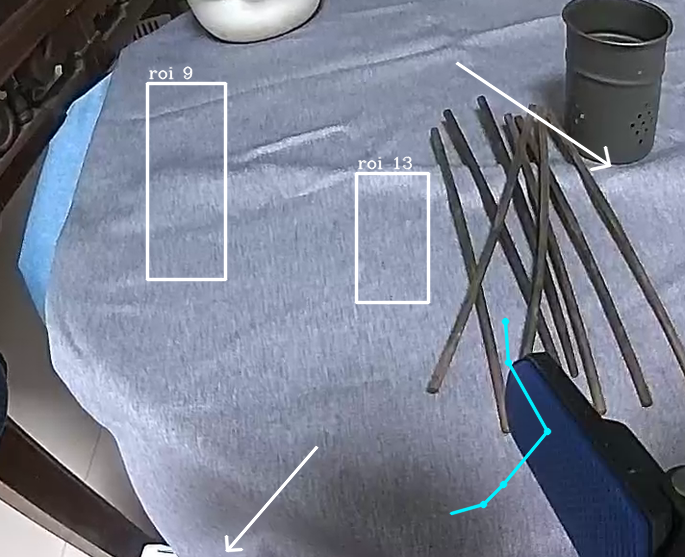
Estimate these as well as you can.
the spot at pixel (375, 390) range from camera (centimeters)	32
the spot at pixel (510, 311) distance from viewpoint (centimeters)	33
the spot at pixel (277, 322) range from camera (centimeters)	36
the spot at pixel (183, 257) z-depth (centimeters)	41
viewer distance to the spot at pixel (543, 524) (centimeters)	25
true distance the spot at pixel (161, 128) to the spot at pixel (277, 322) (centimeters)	27
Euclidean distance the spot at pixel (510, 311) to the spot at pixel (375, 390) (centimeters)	9
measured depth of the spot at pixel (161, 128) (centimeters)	53
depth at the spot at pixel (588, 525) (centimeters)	8
